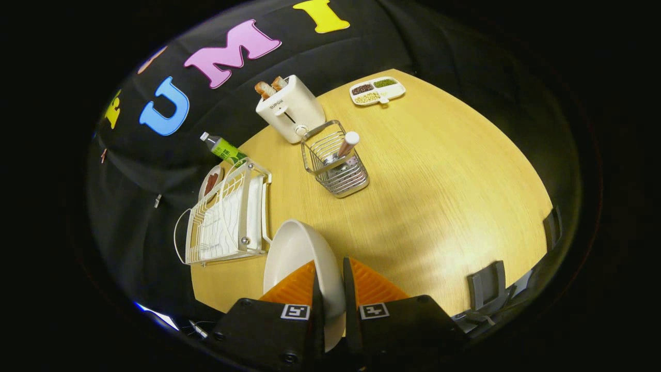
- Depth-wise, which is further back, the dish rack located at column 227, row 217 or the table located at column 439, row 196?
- the dish rack
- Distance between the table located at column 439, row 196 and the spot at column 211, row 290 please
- about 73.9 centimetres
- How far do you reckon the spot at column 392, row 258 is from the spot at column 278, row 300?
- about 19.1 centimetres
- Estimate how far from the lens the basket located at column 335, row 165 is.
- about 22.9 centimetres
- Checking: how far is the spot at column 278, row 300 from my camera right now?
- about 7.6 centimetres
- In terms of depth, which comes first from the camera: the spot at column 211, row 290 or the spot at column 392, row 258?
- the spot at column 392, row 258
